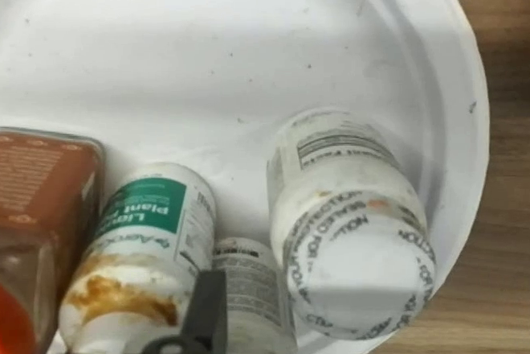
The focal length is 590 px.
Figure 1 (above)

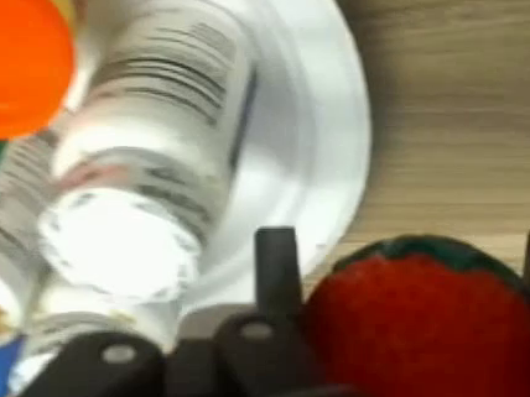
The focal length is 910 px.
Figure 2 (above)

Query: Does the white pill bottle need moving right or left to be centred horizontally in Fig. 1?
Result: left
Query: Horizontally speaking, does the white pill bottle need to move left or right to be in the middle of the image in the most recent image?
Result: right
